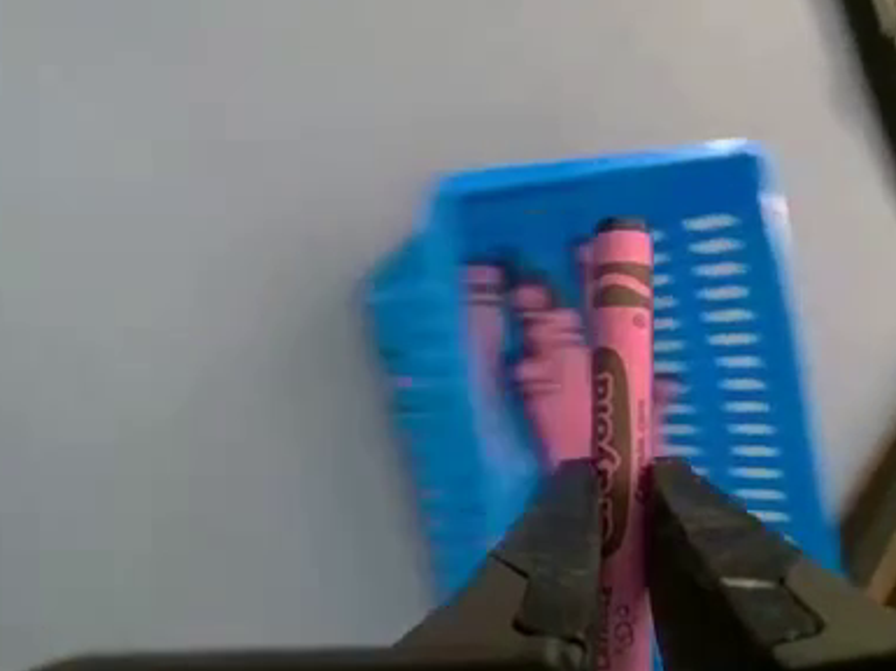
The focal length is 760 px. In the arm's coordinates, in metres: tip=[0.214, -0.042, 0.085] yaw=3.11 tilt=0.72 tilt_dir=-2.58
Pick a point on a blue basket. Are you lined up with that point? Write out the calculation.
Blue basket: pixel (734, 352)
Where the gripper would land if lowered straight down: (466, 465)
Error right in the picture ≈ 0.103 m
Error up in the picture ≈ 0.025 m
Picture right, in the arm's axes = (cos(yaw), sin(yaw)) = (cos(3.11), sin(3.11)) = (-1.000, 0.032)
Picture up, in the arm's axes = (-sin(yaw), cos(yaw)) = (-0.032, -1.000)
Move = error right × picture right + error up × picture up = 0.103 × (-1.000, 0.032) + 0.025 × (-0.032, -1.000) = (-0.104, -0.022) m
New position = tip + move = (0.214, -0.042) + (-0.104, -0.022) = (0.110, -0.064) m
Length of the move = √((-0.104)² + (-0.022)²) = 0.106 m
Lined up (within 0.02 m)? 0.106 ≥ 0.02, so no
